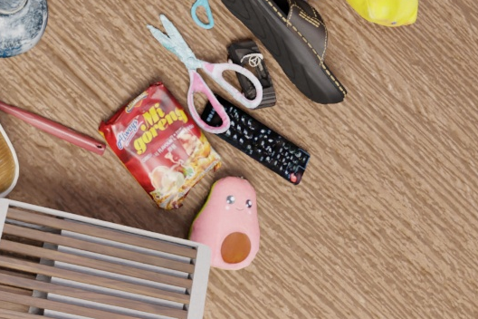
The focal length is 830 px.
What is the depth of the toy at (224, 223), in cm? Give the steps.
Opposite edges: (226, 175), (226, 269)
Actual span across the view ≈ 10.9 cm
Span in pixels = 269 - 175 = 94 px
Depth = focal length * actual span / span in pixels = 830 * 10.9 / 94 = 96.2 cm
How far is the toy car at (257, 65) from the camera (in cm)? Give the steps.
Opposite edges: (239, 39), (266, 107)
Actual span across the view ≈ 9.2 cm
Span in pixels = sqrt((266 - 239)^2 + (107 - 39)^2) = 73 px
Depth = focal length * actual span / span in pixels = 830 * 9.2 / 73 = 104.6 cm
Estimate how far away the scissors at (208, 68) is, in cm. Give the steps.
Opposite edges: (147, 26), (229, 128)
Actual span across the view ≈ 16.1 cm
Span in pixels = sqrt((229 - 147)^2 + (128 - 26)^2) = 131 px
Depth = focal length * actual span / span in pixels = 830 * 16.1 / 131 = 102.0 cm
